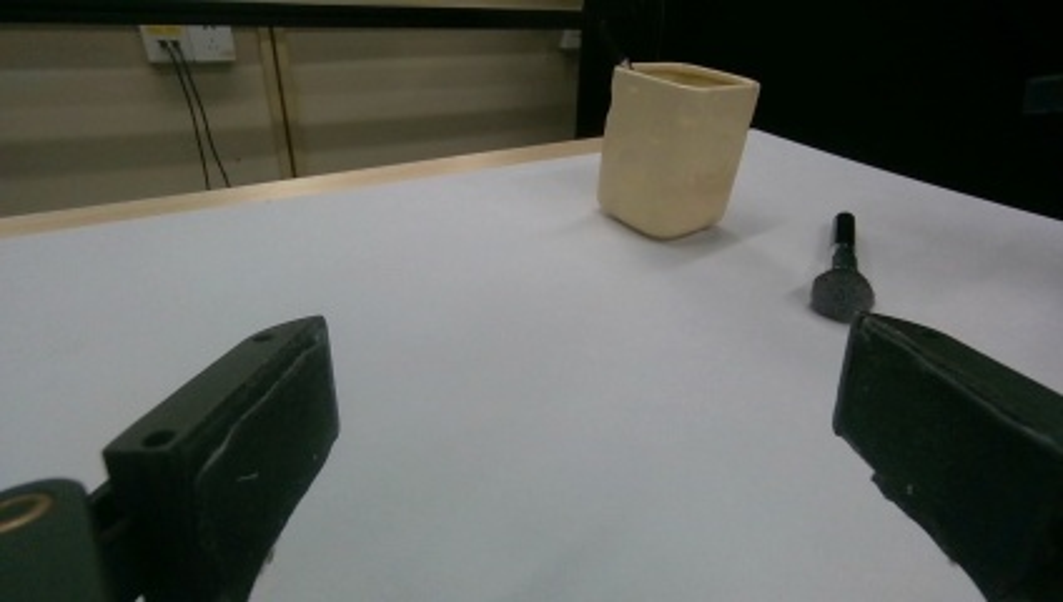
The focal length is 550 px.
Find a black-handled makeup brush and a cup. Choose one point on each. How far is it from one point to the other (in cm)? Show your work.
Black-handled makeup brush: pixel (843, 294), depth: about 31.7 cm
Cup: pixel (680, 109), depth: about 34.5 cm
Offset in the image plane: about 14.8 cm
Depth offset = 34.5 - 31.7 = 2.8 cm
Total distance = sqrt(offset in the image plane^2 + depth offset^2) = sqrt(14.8^2 + 2.8^2) = 15.1 cm
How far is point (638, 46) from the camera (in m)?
1.338
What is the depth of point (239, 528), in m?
0.064
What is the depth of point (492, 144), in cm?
176.1
